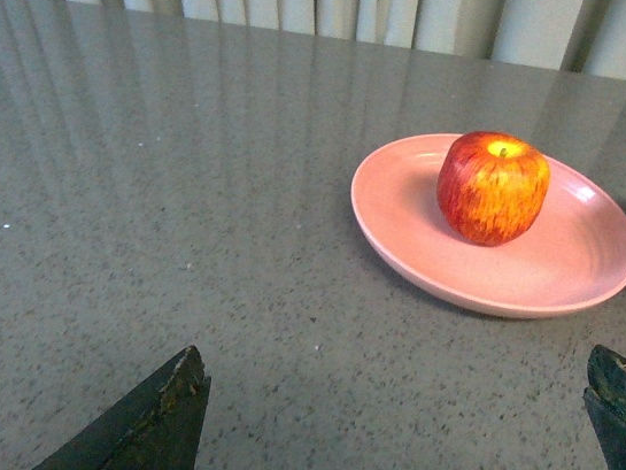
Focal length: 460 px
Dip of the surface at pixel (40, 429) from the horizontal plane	0°
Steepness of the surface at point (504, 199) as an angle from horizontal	75°
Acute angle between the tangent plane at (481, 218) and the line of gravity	3°
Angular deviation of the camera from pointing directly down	51°
